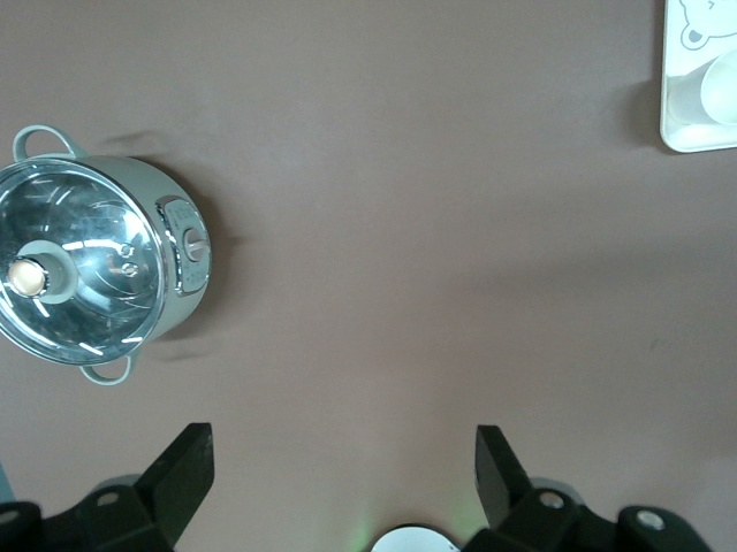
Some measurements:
How far into the scene is point (487, 224), counting from the camera? Round it. -> 59 cm
How much distance separates the camera from point (618, 338)? Round it. -> 61 cm
Give me the direct distance from point (137, 61) to point (594, 254). Round it. -> 65 cm
What's the z-distance of point (427, 261) from the camera? Round it. -> 60 cm
I'm checking: point (137, 61) further than 100 cm from the camera? (yes/no) -> No
Along the viewing direction, how far away is point (594, 254)? Round it. -> 59 cm
